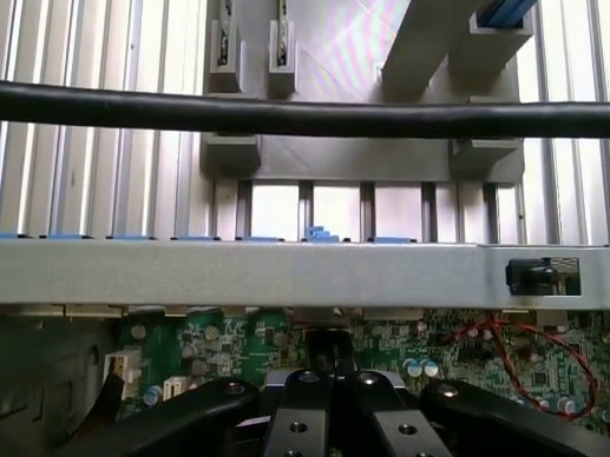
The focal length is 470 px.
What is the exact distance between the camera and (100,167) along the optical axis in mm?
296

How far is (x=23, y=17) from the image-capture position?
30.8 centimetres

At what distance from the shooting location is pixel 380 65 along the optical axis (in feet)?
1.013

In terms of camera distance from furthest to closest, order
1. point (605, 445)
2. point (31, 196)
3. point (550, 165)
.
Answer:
point (550, 165) → point (31, 196) → point (605, 445)

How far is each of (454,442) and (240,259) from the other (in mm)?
66

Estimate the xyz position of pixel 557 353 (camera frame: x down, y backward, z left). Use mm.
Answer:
(72, -269, -145)

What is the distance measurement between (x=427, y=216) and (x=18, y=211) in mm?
261

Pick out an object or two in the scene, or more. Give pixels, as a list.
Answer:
- black cable (293, 116)

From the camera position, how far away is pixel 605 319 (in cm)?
27.4

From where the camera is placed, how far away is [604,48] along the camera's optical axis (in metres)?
0.325

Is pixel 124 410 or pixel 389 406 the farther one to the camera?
pixel 124 410

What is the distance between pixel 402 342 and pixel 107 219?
19.6 cm

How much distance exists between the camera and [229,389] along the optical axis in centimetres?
10.9

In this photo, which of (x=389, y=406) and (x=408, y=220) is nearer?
(x=389, y=406)

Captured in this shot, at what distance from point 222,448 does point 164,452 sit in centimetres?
1.8

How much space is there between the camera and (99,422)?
197 mm

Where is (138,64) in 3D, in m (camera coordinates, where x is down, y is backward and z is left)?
(-0.111, -0.307, 0.112)

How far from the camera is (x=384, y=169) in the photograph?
30.0 centimetres
